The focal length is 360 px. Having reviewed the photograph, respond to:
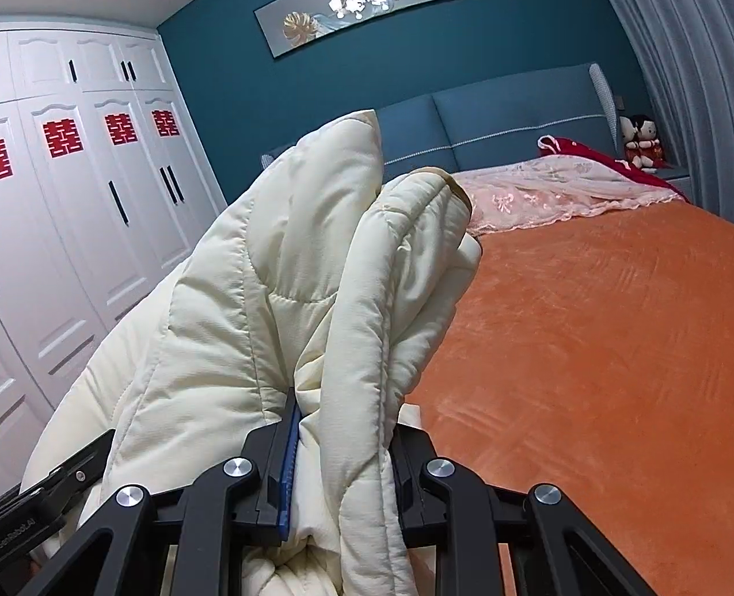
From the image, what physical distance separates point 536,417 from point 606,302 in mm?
354

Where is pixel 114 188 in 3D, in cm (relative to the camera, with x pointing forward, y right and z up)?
(128.3, -113.7, 51.9)

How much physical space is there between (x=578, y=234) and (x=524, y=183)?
370 millimetres

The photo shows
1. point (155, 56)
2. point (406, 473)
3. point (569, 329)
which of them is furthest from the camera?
point (155, 56)

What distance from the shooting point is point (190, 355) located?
0.369ft

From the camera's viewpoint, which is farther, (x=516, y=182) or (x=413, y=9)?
(x=413, y=9)

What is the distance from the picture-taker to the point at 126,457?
0.102m

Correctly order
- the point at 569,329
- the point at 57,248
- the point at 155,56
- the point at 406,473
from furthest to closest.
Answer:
the point at 155,56
the point at 57,248
the point at 569,329
the point at 406,473

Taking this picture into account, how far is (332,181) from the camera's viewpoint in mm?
135

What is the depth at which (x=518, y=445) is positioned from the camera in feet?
1.395

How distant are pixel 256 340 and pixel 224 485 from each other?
5.7 cm

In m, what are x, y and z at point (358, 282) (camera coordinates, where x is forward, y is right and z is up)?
(0.098, -0.002, 0.004)

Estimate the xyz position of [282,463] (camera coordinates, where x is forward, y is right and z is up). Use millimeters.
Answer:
(81, -21, -42)

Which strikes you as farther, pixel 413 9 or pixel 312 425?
pixel 413 9

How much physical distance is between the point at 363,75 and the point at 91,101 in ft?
4.645

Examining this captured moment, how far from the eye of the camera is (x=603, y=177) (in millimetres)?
1141

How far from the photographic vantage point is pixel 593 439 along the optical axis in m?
0.378

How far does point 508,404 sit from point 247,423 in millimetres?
491

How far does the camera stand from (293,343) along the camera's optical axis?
11.7cm

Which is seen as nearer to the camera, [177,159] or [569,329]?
[569,329]

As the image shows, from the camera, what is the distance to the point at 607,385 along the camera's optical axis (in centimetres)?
44.9

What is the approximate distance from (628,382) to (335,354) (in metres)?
0.547

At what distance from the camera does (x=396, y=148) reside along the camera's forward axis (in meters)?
1.658
